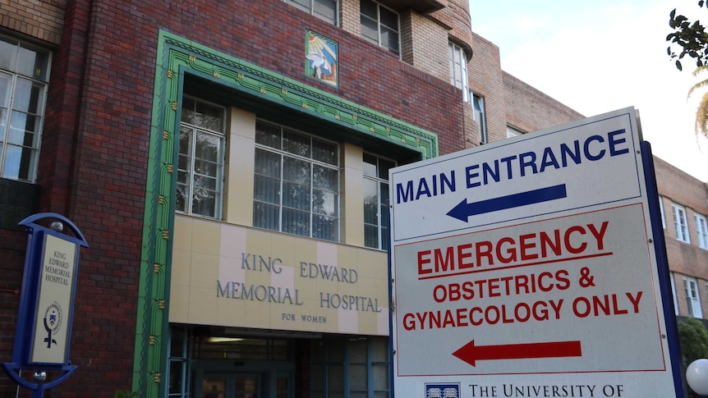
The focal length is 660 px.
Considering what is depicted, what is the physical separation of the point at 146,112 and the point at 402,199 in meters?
7.66

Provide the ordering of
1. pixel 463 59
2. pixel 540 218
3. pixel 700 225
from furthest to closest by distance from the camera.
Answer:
1. pixel 700 225
2. pixel 463 59
3. pixel 540 218

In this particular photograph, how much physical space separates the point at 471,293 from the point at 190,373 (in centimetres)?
960

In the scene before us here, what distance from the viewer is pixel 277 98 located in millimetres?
12539

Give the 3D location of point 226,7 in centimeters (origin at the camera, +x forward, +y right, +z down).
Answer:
(1209, -233, -349)

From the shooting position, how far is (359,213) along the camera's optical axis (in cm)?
1427

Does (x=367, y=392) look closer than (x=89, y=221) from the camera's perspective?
No

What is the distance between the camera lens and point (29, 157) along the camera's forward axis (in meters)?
9.85

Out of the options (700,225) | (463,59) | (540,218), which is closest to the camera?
(540,218)

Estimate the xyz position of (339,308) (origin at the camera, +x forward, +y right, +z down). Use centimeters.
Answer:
(1309, -28, 216)

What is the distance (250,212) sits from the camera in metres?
12.3

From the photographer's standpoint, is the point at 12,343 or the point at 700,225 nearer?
the point at 12,343

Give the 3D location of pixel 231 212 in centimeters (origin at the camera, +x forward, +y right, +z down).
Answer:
(1192, -221, 25)

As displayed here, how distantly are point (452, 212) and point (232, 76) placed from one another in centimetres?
895

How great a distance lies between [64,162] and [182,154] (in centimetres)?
241

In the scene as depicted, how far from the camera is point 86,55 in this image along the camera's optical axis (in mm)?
10078

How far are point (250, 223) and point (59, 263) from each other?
491cm

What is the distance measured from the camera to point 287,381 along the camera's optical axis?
14.3 m

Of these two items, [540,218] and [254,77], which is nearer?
[540,218]

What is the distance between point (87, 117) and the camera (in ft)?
32.1

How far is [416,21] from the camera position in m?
16.5

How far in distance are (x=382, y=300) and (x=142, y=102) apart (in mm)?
6437

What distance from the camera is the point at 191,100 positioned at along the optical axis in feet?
39.7
